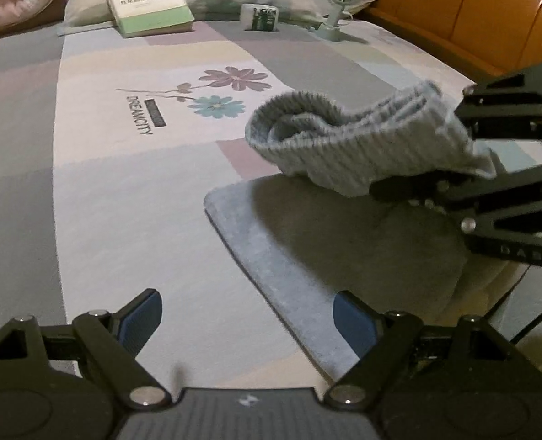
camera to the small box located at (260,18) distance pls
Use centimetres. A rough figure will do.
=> I'd estimate 70 cm.
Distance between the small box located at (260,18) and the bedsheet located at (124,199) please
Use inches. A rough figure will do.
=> About 25 in apart.
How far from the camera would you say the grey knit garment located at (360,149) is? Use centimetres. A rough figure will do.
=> It's roughly 17 cm from the lens.
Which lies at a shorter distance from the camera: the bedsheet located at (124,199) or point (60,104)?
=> The bedsheet located at (124,199) is closer to the camera.
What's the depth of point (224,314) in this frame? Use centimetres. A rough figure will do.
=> I'd say 22 cm.
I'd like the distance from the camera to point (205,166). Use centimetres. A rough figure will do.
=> 32 cm or so.
